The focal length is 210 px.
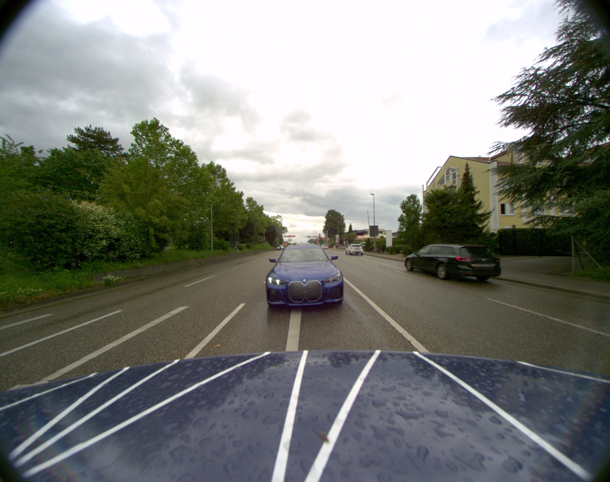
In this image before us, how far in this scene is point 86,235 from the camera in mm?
8877

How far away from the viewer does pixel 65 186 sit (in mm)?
28970

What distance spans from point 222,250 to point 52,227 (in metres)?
16.1

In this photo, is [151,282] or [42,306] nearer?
[42,306]

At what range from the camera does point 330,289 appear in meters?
4.73

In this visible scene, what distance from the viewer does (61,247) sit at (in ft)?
28.0

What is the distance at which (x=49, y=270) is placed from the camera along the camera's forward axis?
8301mm

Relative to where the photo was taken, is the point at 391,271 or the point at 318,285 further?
the point at 391,271

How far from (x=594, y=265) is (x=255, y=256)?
96.2 ft

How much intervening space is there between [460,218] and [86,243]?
22372mm

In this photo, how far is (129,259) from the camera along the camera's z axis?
1129 cm

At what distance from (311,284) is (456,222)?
16.6 metres

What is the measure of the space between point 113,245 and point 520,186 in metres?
19.7

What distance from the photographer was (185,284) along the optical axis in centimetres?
978

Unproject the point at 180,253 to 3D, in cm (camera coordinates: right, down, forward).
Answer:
(-982, 80, 1667)

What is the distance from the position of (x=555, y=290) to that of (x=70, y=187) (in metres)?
44.1

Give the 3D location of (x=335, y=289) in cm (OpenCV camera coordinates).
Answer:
(63, 102, 472)

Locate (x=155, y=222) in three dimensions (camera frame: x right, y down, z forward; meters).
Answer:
(-8.17, -1.12, 11.58)

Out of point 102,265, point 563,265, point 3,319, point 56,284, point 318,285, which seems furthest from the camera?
point 563,265

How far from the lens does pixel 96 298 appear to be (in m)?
8.16

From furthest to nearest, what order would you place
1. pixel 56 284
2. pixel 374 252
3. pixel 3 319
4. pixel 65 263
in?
pixel 374 252
pixel 65 263
pixel 56 284
pixel 3 319

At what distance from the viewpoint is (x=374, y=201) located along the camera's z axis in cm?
3193
